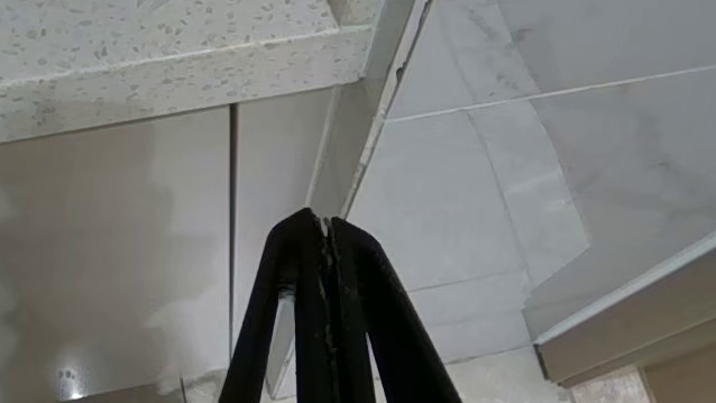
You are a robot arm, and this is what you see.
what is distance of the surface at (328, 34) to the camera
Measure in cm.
Estimated at 30.7 cm.
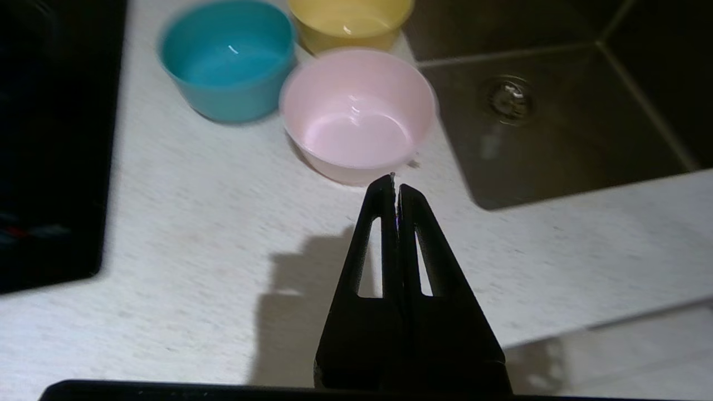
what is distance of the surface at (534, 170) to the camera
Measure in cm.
Estimated at 32.6 cm.
